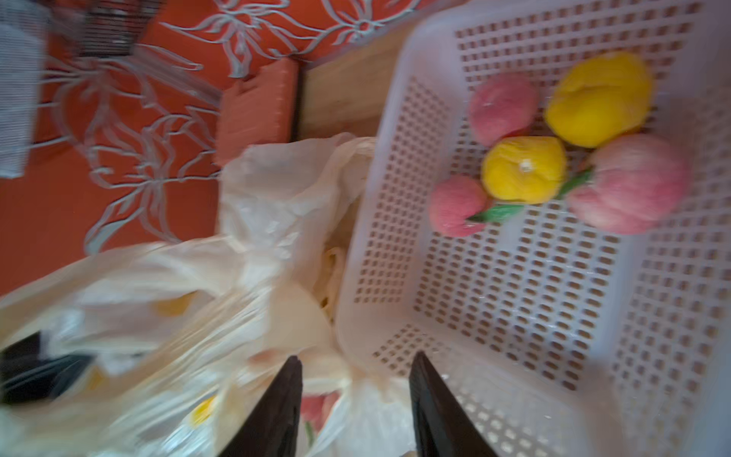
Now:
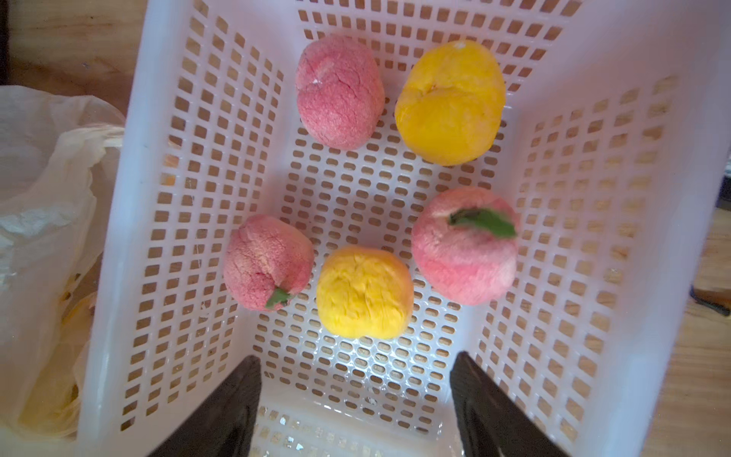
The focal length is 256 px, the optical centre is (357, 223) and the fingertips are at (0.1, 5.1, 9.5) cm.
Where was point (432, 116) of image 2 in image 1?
[582, 107]
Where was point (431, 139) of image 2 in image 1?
[582, 123]
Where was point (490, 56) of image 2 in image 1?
[638, 56]
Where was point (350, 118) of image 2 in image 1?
[514, 120]
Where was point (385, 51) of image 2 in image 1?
[540, 75]
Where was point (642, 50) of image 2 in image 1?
out of view
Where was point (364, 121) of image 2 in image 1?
[524, 120]
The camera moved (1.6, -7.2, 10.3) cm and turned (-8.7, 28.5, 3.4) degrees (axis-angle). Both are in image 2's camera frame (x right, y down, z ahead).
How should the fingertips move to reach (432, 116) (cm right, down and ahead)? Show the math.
In image 1: (582, 107)
Lens distortion: small, but non-square pixels can throw off triangulation
Depth ~ 15.2 cm
Right of the camera ~ 4.4 cm
Down from the camera ~ -5.9 cm
From the fingertips = (right, down, depth) - fingertips = (4.4, -5.9, 15.2) - (0.1, 5.1, 9.5) = (4.3, -11.0, 5.7) cm
Is that point where the fingertips would close? no
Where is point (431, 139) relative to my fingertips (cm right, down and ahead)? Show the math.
In image 1: (582, 123)
Lens distortion: small, but non-square pixels can throw off triangulation
Depth ~ 15.8 cm
Right of the camera ~ 4.6 cm
Down from the camera ~ -4.8 cm
From the fingertips = (right, down, depth) - fingertips = (4.6, -4.8, 15.8) - (0.1, 5.1, 9.5) = (4.5, -9.9, 6.3) cm
Is that point where the fingertips would close? no
